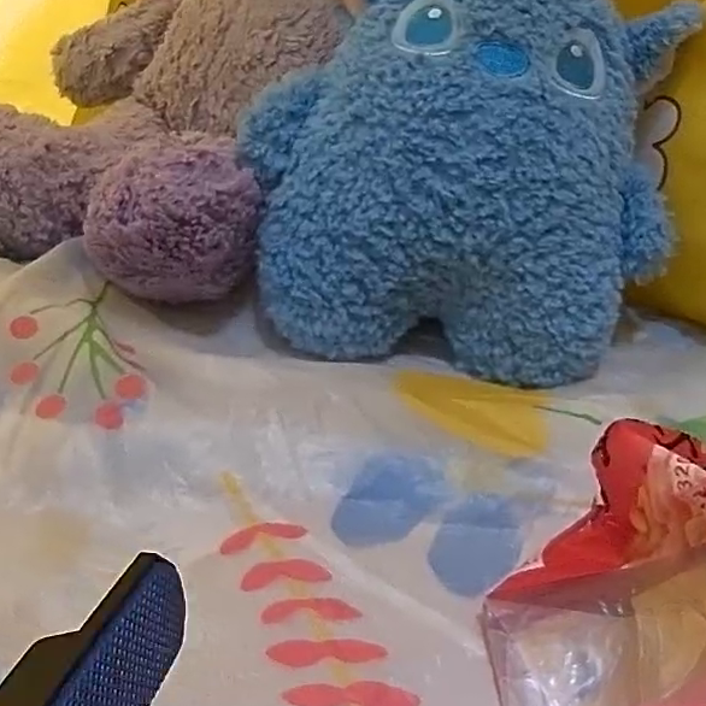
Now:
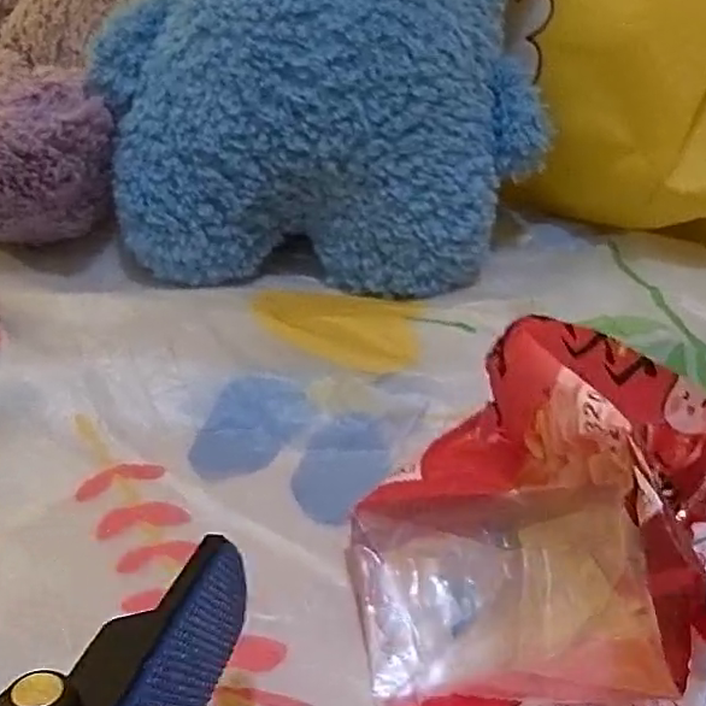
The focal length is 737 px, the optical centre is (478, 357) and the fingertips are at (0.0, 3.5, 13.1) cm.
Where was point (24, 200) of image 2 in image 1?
[172, 262]
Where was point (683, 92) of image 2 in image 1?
out of view
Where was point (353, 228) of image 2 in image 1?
[487, 318]
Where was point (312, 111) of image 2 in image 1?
[460, 206]
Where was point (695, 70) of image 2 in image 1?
out of view
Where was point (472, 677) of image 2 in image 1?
out of view
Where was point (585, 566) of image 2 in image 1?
[690, 616]
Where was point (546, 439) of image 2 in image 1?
[647, 510]
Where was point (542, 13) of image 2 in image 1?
[669, 122]
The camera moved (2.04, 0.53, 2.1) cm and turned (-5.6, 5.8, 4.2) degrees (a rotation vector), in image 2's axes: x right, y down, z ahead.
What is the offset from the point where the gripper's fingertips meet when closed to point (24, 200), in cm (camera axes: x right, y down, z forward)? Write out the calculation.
Match in image 1: (172, 262)
Lens distortion: too large to triangulate
Depth by eye ≈ 24.8 cm
Right of the camera ≈ -18.1 cm
Down from the camera ≈ -6.2 cm
From the fingertips = (right, down, depth) - fingertips = (-18.1, -6.2, 24.8) - (0.0, 3.5, 13.1) = (-18.1, -9.7, 11.7) cm
Between the fingers? no
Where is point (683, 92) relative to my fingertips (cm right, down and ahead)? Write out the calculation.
Match in image 1: out of view, so can't triangulate
Depth by eye ≈ 28.8 cm
Right of the camera ≈ 8.7 cm
Down from the camera ≈ -11.2 cm
From the fingertips = (right, down, depth) - fingertips = (8.7, -11.2, 28.8) - (0.0, 3.5, 13.1) = (8.7, -14.7, 15.7) cm
Between the fingers? no
